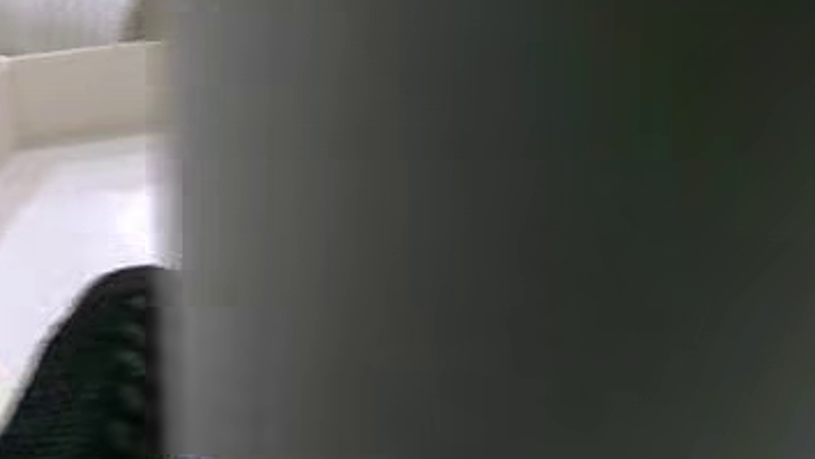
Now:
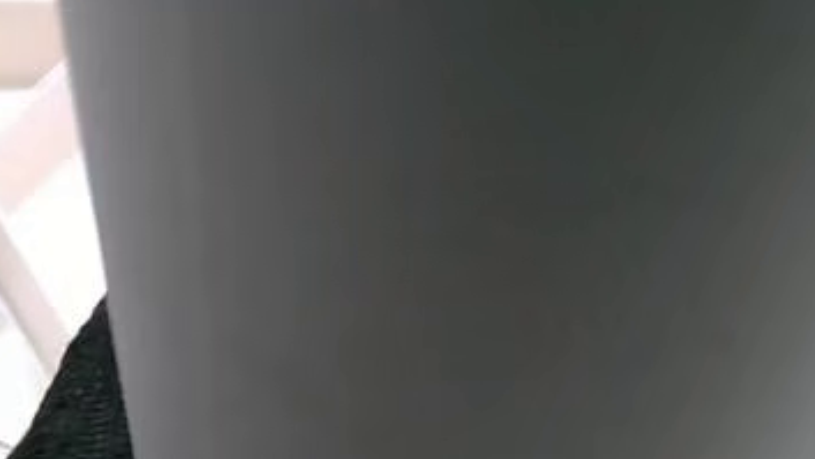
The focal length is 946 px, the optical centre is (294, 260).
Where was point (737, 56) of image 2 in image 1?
out of view
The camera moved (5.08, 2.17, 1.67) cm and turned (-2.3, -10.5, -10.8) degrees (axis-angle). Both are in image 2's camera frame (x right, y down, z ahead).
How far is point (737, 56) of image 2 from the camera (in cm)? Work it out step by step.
Match in image 1: out of view, so can't triangulate
Depth by eye ≈ 4.0 cm
